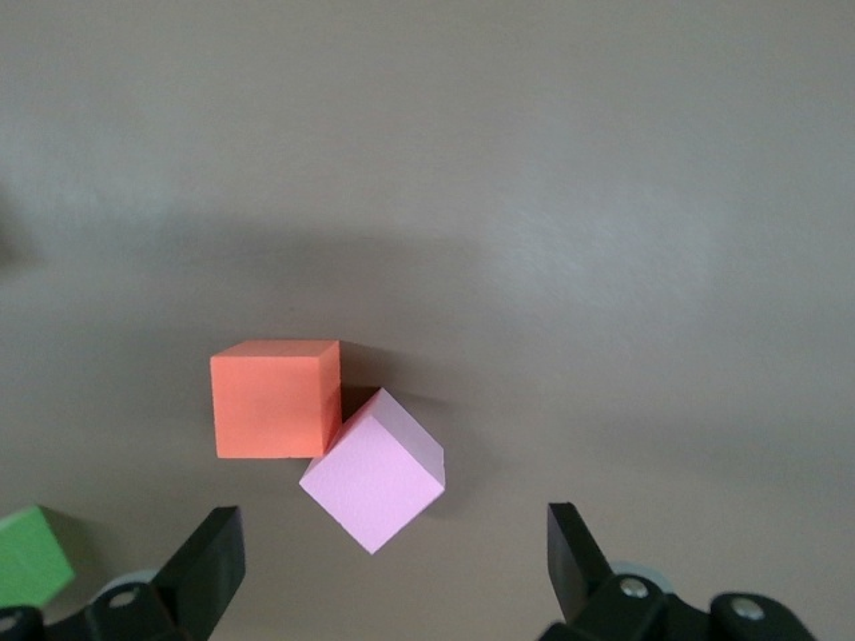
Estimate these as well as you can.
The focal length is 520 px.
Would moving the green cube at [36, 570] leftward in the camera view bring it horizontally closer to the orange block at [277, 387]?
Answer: No
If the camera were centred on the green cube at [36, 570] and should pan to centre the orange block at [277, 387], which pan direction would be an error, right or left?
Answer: Left
